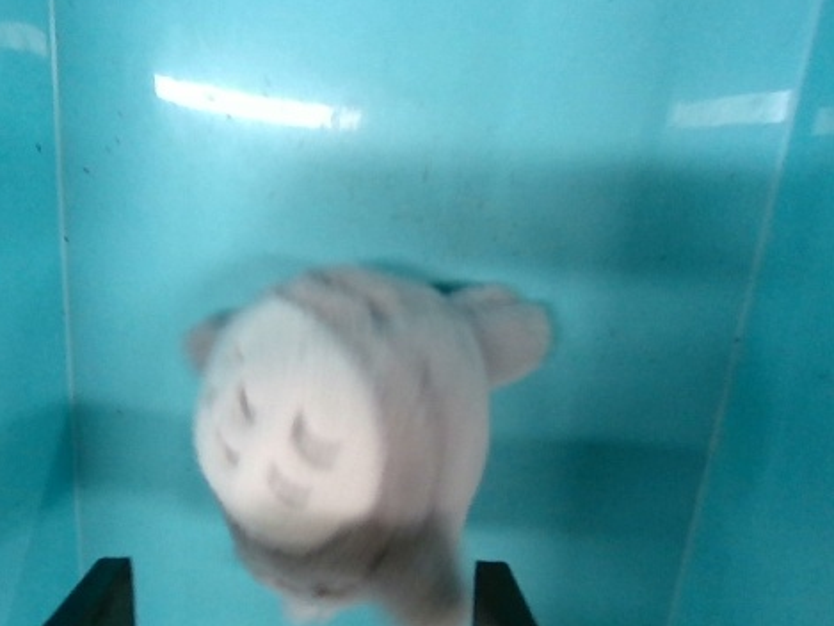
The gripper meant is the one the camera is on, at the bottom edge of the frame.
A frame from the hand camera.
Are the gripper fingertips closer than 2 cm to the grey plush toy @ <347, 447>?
no
